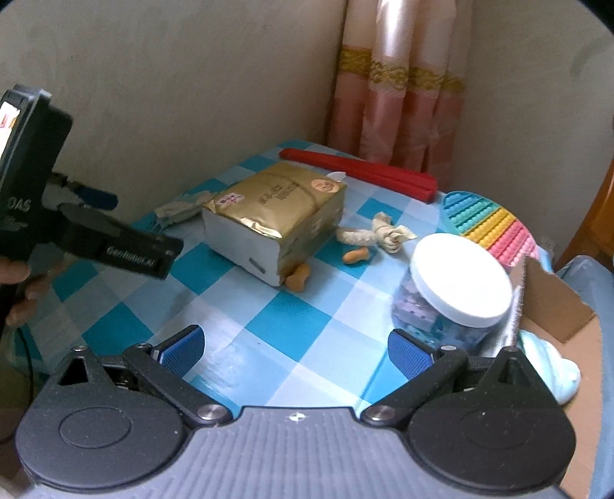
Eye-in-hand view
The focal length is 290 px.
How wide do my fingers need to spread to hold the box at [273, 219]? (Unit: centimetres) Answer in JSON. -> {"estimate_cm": 11.1}
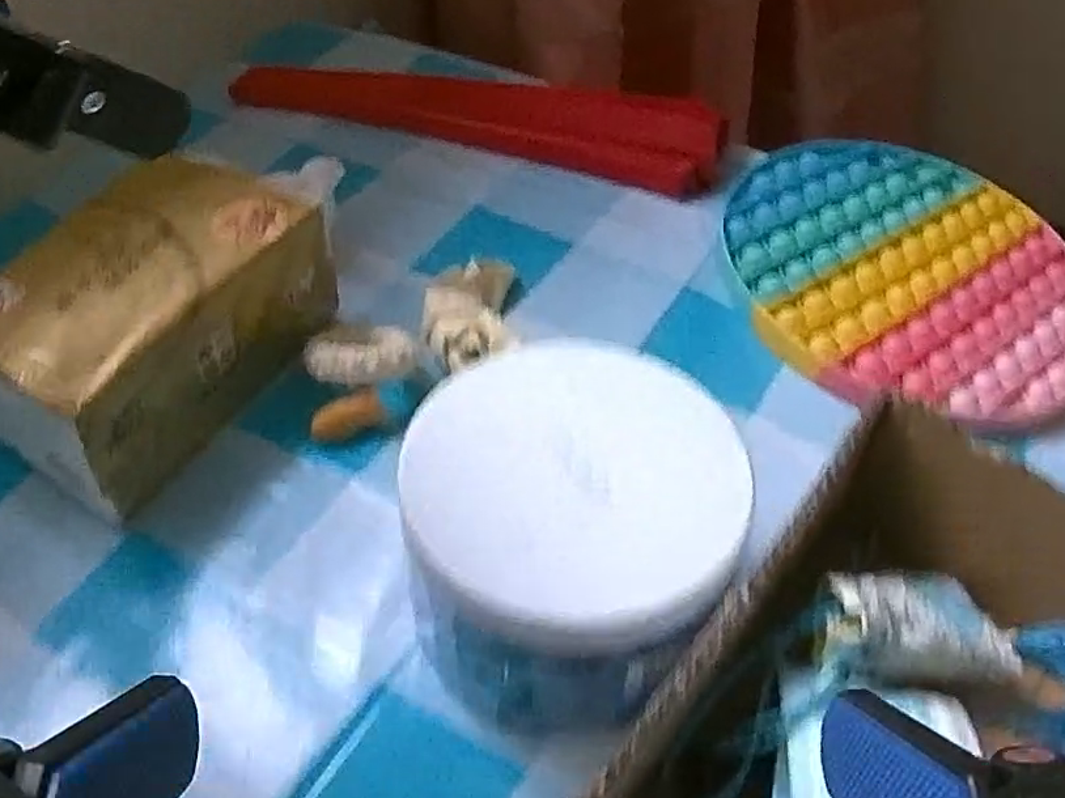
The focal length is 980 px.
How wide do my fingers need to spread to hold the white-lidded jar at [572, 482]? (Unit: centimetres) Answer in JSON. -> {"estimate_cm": 8.9}
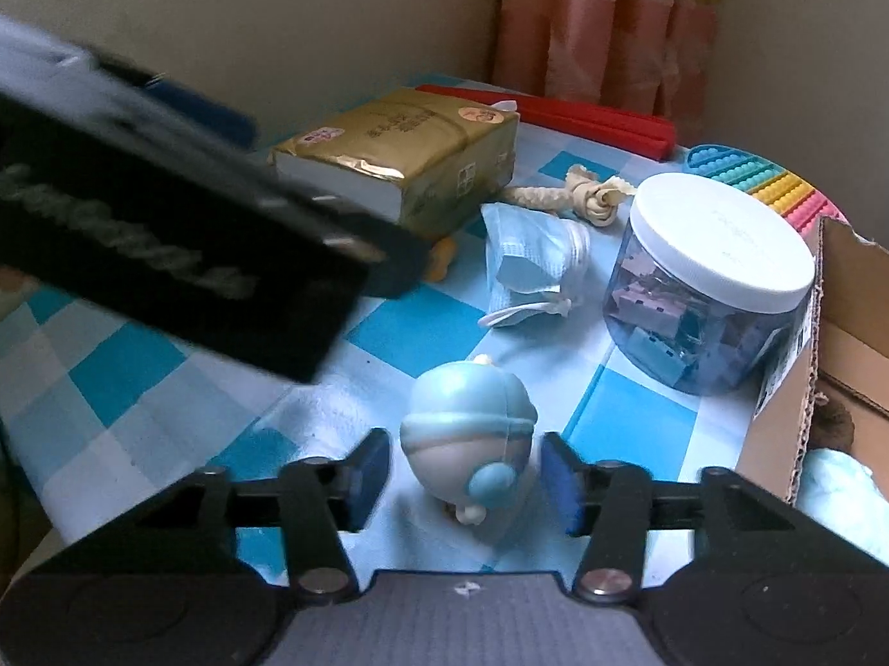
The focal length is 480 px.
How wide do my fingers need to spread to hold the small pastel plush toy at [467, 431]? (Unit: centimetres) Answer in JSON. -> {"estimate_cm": 4.2}
